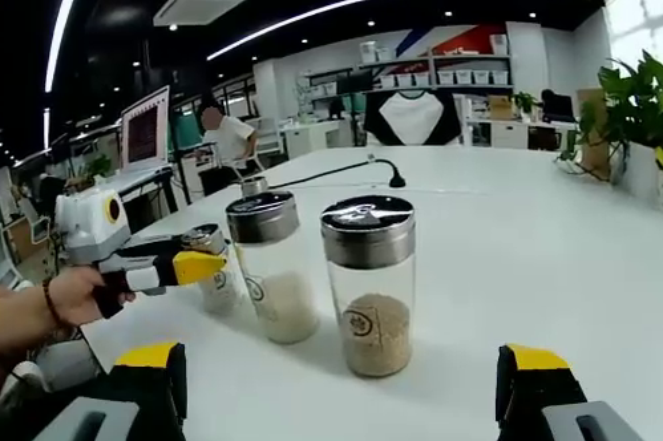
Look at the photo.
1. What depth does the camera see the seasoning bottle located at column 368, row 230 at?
0.140 metres.
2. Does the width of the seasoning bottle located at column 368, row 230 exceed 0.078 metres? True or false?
False.
